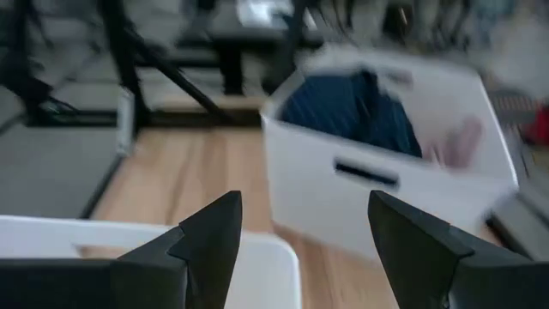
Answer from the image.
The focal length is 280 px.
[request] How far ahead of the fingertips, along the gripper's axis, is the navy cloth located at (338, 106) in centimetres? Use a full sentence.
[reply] The axial distance from the jaws to the navy cloth is 29.3 centimetres.
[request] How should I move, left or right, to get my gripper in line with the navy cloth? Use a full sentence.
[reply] Relative to the gripper, the navy cloth is on the right.
